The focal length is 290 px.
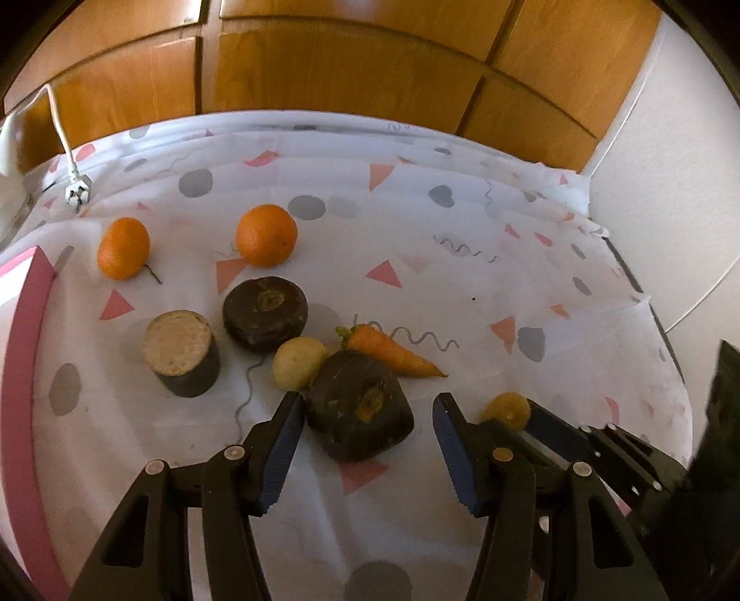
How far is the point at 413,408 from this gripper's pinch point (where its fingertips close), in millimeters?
27

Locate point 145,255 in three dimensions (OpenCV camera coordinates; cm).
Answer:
(-14.0, -4.1, 13.5)

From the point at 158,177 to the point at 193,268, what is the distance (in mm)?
144

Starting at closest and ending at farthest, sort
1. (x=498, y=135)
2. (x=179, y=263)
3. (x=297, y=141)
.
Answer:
1. (x=179, y=263)
2. (x=297, y=141)
3. (x=498, y=135)

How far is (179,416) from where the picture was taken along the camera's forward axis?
106 millimetres

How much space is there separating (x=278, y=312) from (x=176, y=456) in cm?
8.5

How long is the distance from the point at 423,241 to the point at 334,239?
7.3cm

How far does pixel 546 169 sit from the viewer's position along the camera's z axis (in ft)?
1.252

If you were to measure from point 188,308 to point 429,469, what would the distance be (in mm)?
155

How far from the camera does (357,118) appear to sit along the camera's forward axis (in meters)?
0.303

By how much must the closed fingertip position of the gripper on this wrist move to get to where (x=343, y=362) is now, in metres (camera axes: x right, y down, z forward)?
(-0.010, -0.018, -0.012)

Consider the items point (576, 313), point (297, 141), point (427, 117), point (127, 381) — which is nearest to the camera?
point (127, 381)

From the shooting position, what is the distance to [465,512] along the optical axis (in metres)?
0.112

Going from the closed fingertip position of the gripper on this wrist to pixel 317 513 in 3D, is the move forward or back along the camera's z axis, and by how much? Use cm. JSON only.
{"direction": "back", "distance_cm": 3.0}

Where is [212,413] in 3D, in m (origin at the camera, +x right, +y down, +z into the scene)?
(-0.072, 0.043, 0.112)

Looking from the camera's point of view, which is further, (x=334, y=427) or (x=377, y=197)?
(x=377, y=197)

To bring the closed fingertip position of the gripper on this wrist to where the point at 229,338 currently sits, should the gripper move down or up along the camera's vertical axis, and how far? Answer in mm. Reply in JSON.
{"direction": "up", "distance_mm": 26}

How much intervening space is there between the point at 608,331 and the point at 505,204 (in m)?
0.189

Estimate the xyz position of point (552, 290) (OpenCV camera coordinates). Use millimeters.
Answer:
(181, -31, 235)

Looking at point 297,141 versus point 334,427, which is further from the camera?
point 297,141

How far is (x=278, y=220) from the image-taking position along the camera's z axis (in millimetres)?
149

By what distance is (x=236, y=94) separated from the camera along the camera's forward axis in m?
0.238

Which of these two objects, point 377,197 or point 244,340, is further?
point 377,197

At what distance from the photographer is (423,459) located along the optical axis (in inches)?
4.93

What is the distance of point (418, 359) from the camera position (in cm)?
14.7

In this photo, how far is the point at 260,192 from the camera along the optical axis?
0.664 ft

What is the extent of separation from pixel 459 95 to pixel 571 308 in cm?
33.5
